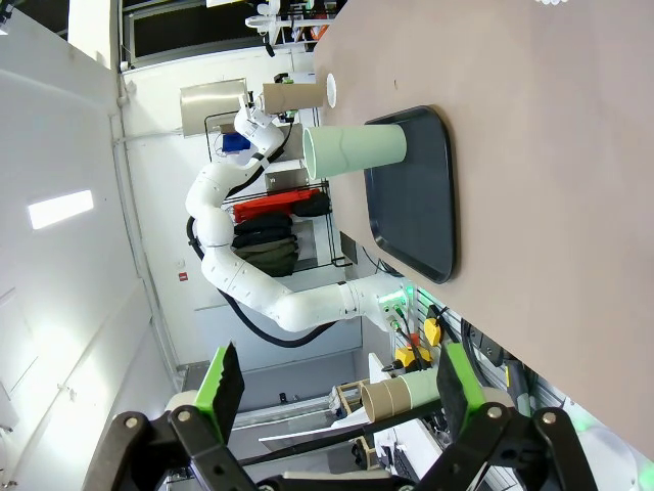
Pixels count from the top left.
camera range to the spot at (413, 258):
64.4 cm
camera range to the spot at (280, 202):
414.7 cm
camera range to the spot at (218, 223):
105.5 cm
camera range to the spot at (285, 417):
366.6 cm
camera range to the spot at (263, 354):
433.2 cm
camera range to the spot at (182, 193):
405.0 cm
